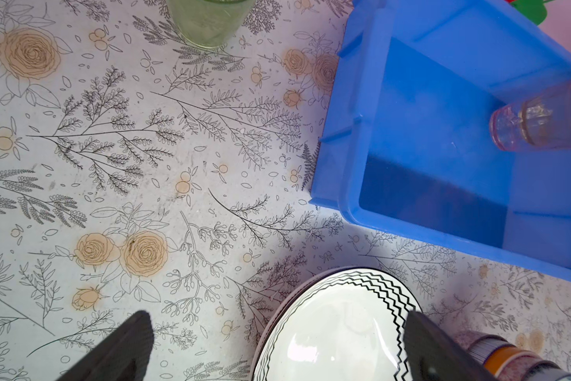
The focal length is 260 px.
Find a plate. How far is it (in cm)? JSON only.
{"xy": [331, 350], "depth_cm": 28.8}
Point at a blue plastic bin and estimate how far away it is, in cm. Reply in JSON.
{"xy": [442, 54], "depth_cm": 34.6}
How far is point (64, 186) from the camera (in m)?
0.224
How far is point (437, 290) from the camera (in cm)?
36.4
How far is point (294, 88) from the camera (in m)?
0.297
